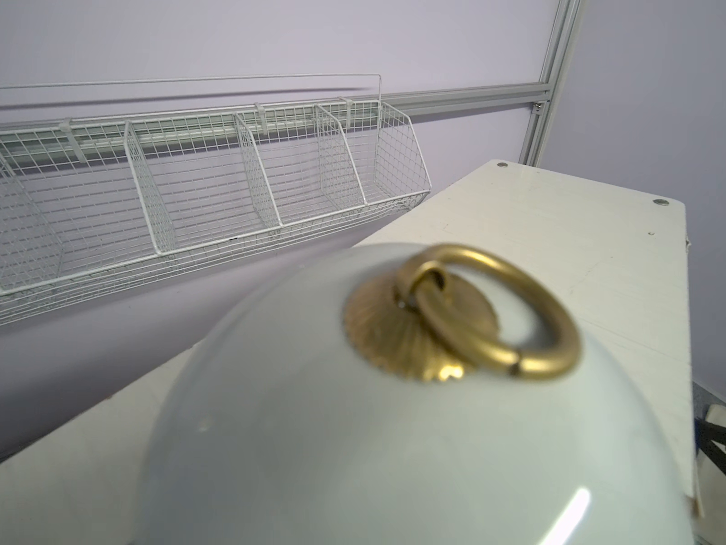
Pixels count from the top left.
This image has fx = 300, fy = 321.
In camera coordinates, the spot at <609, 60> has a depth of 53 centimeters.
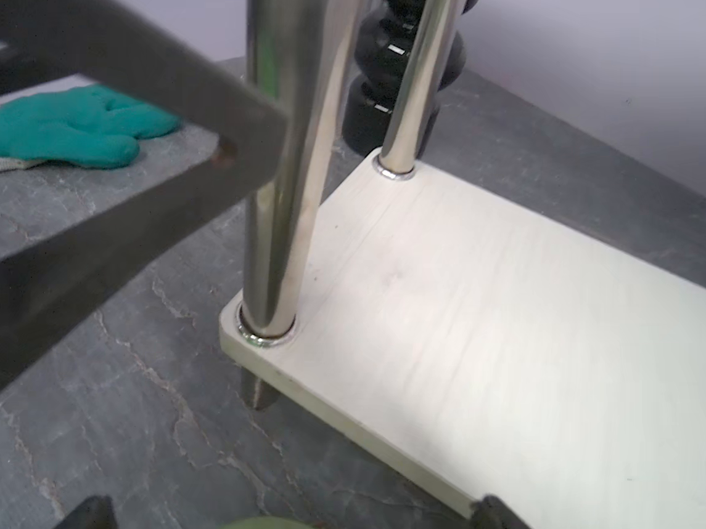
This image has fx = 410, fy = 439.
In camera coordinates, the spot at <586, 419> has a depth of 20 centimeters.
